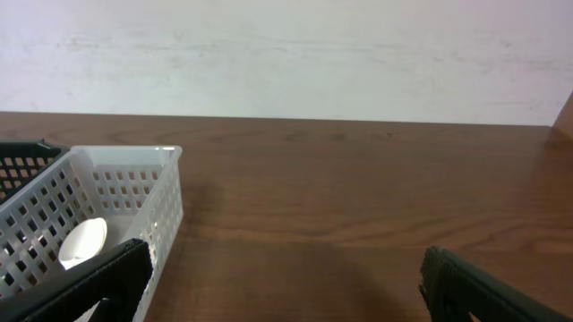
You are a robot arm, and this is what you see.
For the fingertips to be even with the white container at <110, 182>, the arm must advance 217 mm.
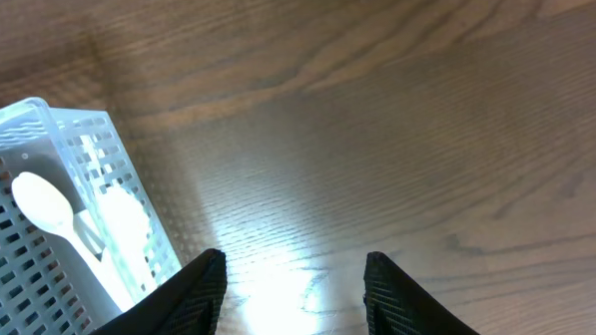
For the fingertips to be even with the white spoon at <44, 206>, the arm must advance 174 mm.
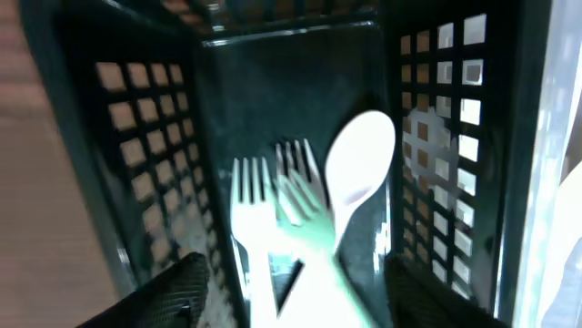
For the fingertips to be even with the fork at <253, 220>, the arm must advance 66 mm.
